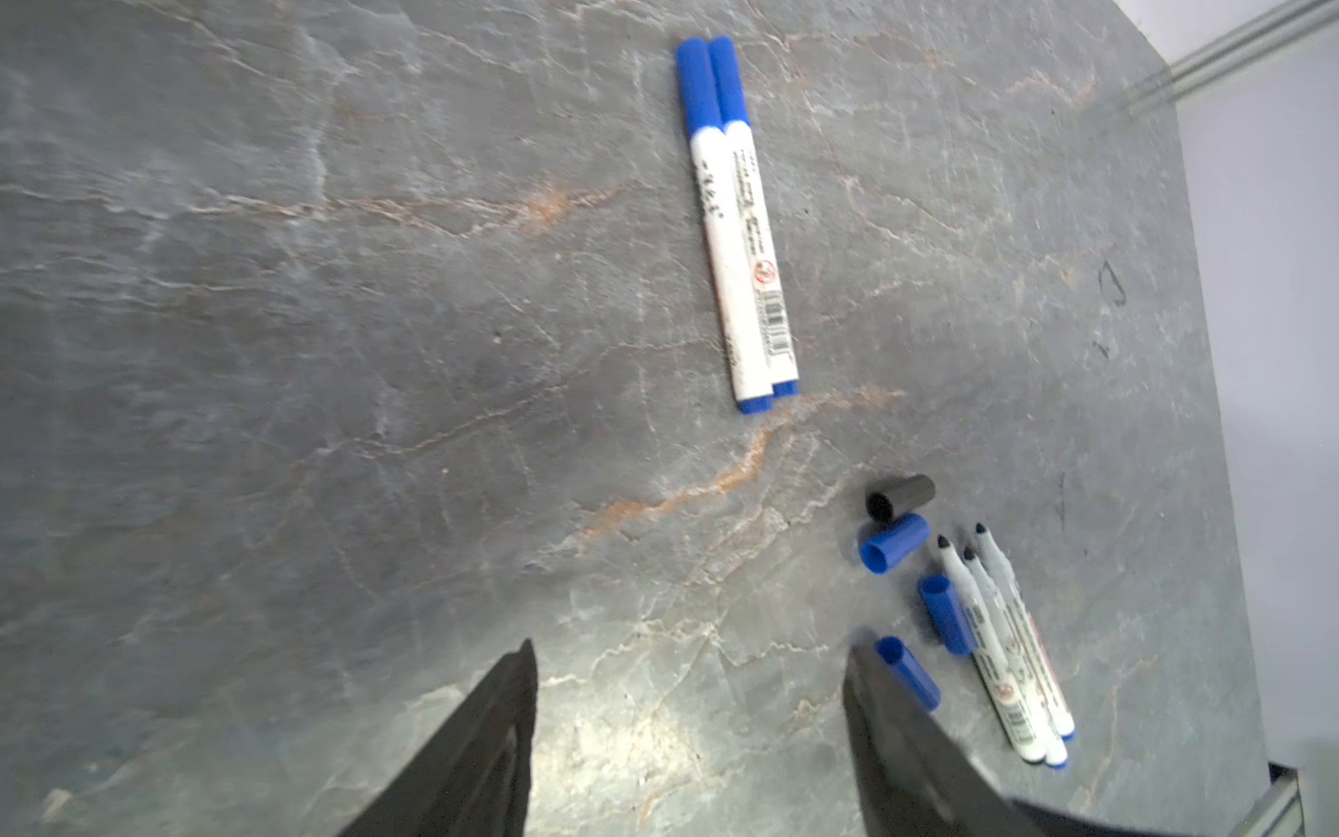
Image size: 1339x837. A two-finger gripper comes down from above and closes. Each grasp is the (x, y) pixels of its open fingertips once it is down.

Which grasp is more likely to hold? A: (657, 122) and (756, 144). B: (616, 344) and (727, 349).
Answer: A

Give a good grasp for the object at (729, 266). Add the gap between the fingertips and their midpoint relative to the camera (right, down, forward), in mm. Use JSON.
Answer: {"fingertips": [[642, 209], [794, 249]], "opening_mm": 73, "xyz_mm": [18, -67, 189]}

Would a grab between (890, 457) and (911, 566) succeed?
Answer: Yes

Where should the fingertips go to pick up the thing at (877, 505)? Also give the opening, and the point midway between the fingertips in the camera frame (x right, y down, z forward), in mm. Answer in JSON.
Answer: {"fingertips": [[871, 460], [907, 571]], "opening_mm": 52, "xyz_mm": [97, 45, 217]}

